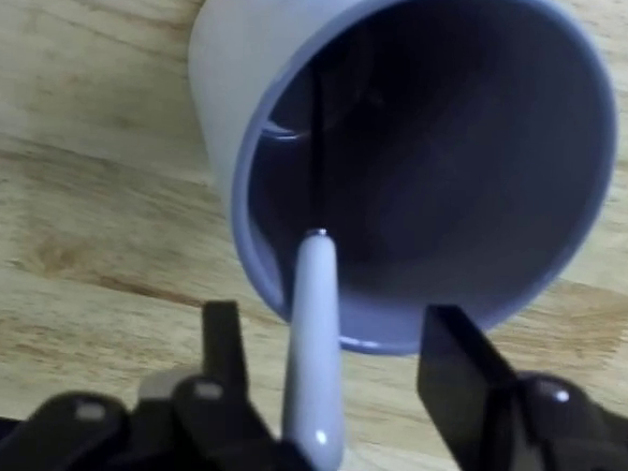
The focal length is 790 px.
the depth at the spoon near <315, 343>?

Somewhere near 159 mm.

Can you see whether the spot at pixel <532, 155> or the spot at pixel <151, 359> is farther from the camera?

Looks like the spot at pixel <151, 359>.

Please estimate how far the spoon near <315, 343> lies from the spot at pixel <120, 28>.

Roughly 152 mm in a straight line.

